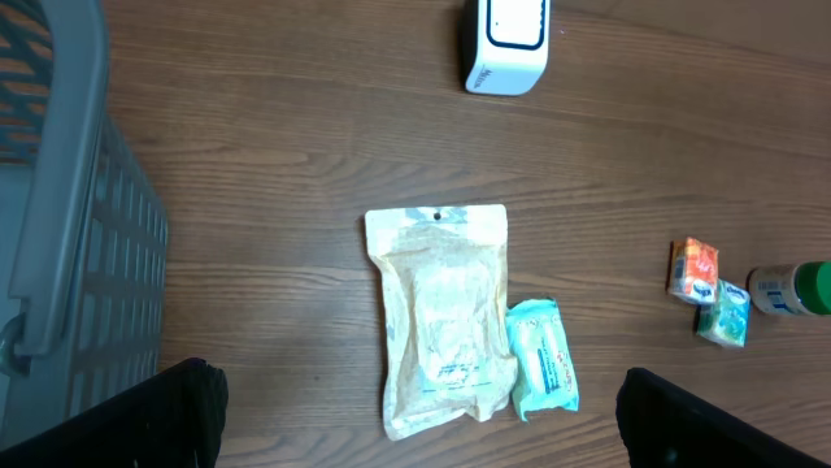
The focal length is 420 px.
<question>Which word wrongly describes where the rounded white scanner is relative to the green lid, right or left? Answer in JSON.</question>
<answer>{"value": "right"}</answer>
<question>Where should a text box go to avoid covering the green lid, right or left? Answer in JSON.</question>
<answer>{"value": "left"}</answer>
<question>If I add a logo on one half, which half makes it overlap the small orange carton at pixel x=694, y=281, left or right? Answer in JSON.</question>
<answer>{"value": "right"}</answer>
